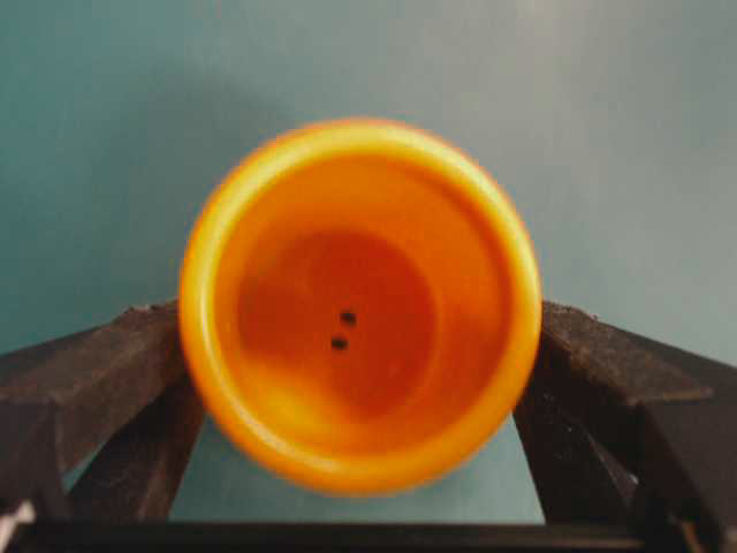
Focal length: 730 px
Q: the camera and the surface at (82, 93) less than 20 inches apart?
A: yes
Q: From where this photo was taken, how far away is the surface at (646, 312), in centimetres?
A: approx. 16.5 centimetres
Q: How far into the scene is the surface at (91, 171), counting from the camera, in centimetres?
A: approx. 16.1 centimetres
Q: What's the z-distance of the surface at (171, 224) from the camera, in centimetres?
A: approx. 16.0 centimetres
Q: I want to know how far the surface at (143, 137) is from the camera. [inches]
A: approx. 6.4 inches
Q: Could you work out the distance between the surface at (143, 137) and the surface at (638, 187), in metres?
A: approx. 0.114 metres
